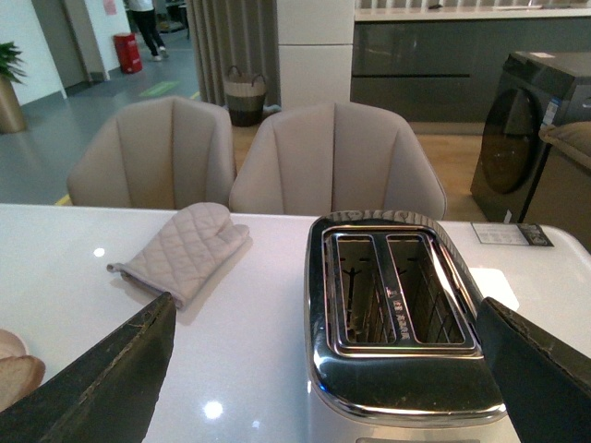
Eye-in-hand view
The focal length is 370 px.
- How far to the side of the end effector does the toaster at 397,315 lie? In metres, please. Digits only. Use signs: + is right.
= 0.075
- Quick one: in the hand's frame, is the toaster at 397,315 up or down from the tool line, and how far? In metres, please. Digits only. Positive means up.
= -0.144
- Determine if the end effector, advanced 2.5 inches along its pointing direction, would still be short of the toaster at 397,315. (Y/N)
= Y
